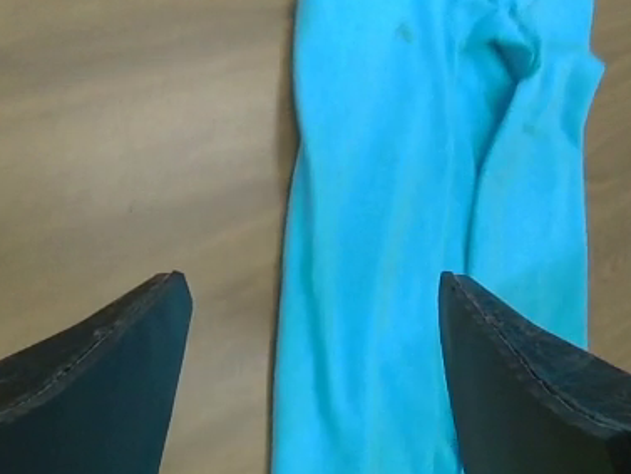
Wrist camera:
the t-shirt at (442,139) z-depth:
0.352 m
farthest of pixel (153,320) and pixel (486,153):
pixel (486,153)
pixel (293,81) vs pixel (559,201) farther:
pixel (559,201)
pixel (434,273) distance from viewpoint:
0.349 m
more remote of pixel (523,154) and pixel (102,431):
pixel (523,154)
